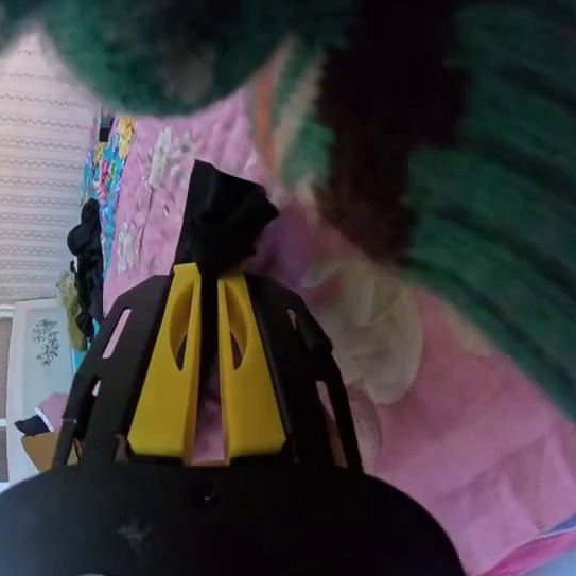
**The surface at (x=30, y=273) and the surface at (x=28, y=206): which is further from the camera?**
The surface at (x=30, y=273).

**From where this photo was taken, how far away is the surface at (x=169, y=476)? Round it.**
5cm.

**So which is further, the surface at (x=52, y=496) or the surface at (x=308, y=290)?**
The surface at (x=308, y=290).

